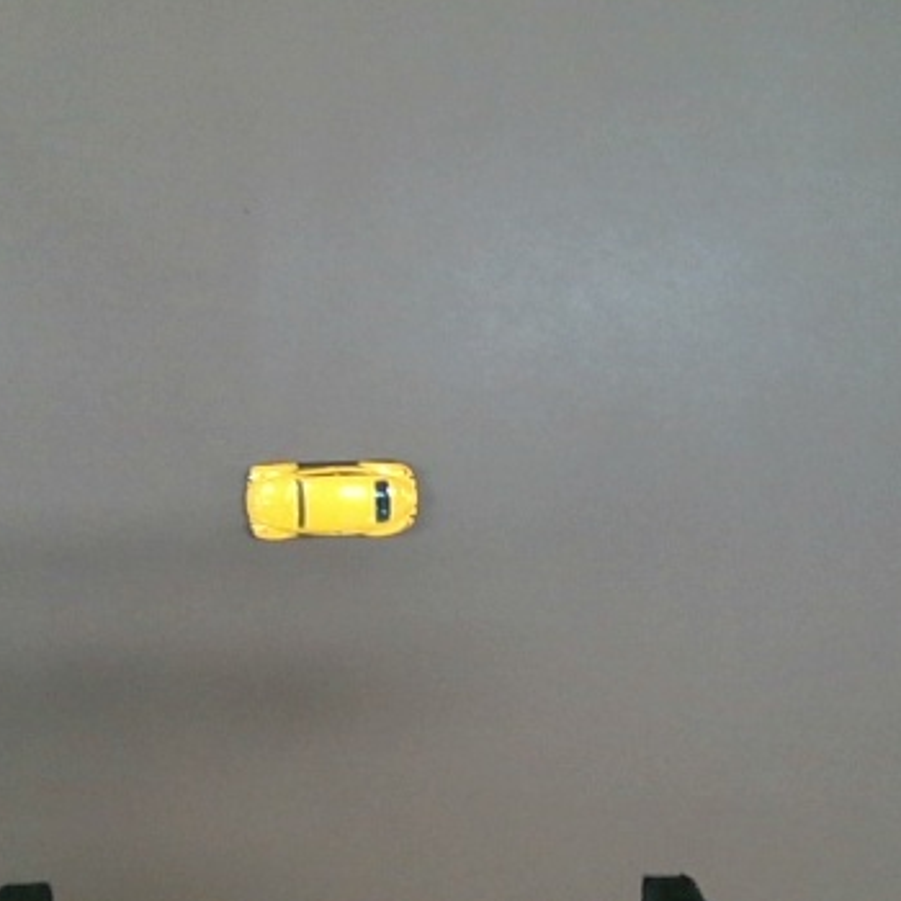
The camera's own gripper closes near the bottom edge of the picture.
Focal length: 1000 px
The fingertips would come level with the yellow beetle car at (364, 495) after a forward move of 43.8 cm.
